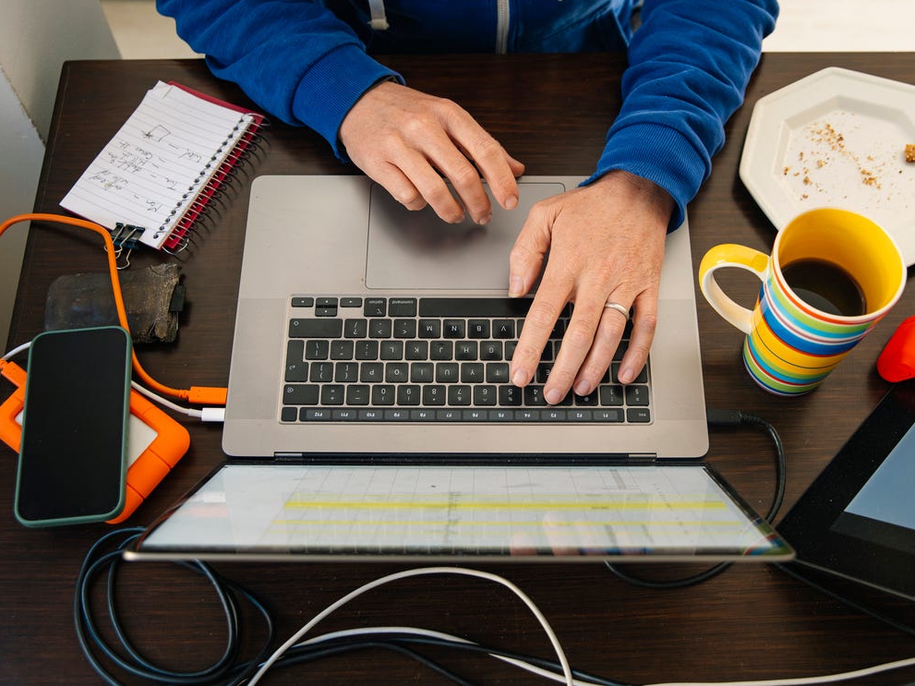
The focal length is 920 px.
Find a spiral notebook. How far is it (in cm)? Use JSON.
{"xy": [164, 166], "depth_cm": 72.4}
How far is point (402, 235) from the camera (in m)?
0.70
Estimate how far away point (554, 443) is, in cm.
62.5
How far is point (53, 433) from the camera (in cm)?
61.2
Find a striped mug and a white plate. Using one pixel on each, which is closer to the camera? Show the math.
Striped mug: pixel (809, 294), depth ≈ 62.0 cm
White plate: pixel (861, 157), depth ≈ 73.4 cm
Compare the depths: 62.0 < 73.4
Closer: striped mug
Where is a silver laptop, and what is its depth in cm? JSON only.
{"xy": [438, 407], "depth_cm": 63.3}
